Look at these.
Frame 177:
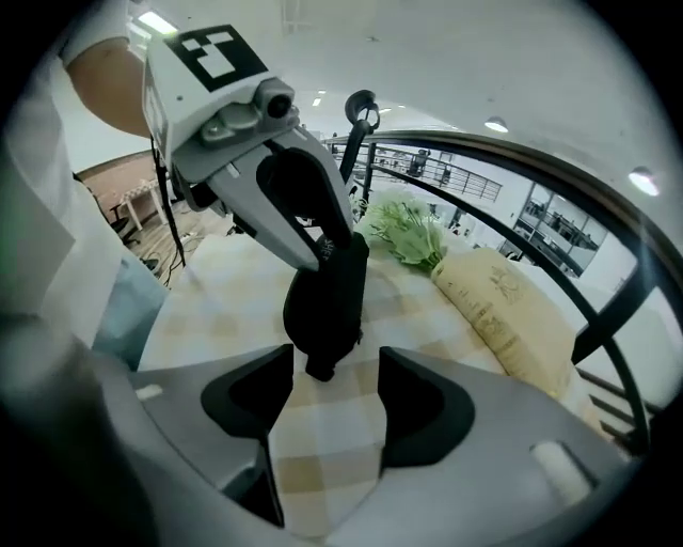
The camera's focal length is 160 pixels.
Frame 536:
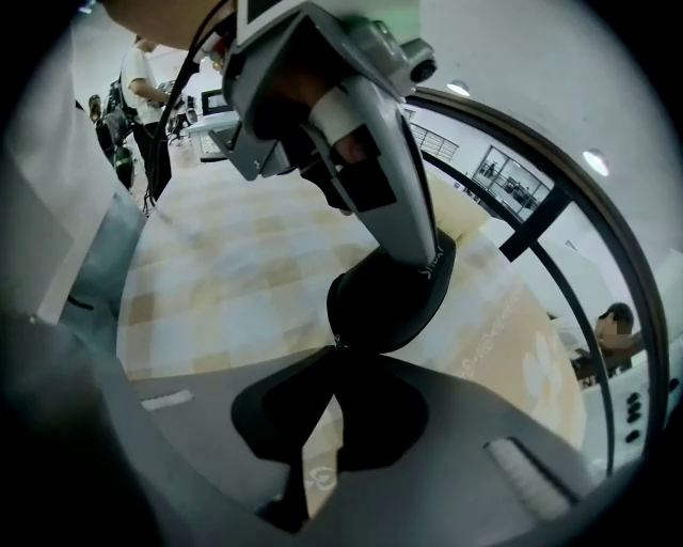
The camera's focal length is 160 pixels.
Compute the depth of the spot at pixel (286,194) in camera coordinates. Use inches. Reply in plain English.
About 8.8 in.
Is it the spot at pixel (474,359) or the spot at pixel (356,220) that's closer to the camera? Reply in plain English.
The nearer one is the spot at pixel (474,359).
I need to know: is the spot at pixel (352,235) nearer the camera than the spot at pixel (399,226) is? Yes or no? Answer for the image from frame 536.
no
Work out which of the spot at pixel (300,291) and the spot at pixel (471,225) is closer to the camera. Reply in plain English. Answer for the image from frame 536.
The spot at pixel (300,291) is closer to the camera.
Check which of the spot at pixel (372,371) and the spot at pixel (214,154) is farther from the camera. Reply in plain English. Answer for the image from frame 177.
The spot at pixel (372,371) is the farther one.
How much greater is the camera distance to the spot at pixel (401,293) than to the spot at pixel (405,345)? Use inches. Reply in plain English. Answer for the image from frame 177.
I'd say 2.2 in.
